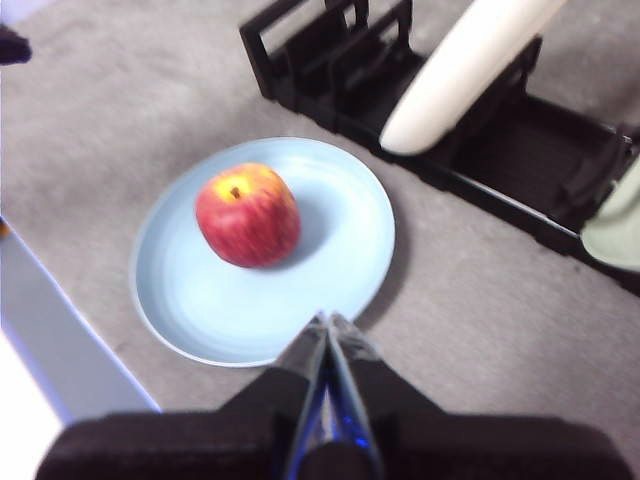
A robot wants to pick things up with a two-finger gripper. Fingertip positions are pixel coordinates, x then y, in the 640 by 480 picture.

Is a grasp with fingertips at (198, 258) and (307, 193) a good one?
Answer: Yes

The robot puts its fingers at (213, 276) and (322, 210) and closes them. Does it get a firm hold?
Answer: No

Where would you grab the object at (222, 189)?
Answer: [[194, 249], [307, 193]]

